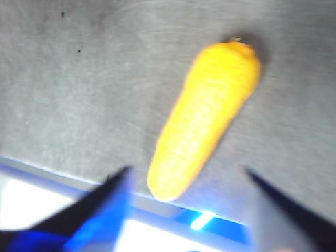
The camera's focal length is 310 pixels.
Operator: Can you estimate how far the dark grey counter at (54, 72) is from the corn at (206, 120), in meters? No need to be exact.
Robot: Around 0.17 meters, point to point.
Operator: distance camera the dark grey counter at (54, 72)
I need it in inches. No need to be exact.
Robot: That's 12 inches.
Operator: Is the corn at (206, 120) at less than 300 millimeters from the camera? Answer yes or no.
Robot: yes
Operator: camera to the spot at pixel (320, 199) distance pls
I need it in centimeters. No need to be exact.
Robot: Approximately 22 centimeters.
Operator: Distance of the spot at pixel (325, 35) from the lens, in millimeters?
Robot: Estimated at 204 millimeters.
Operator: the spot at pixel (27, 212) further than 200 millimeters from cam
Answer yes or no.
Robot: yes
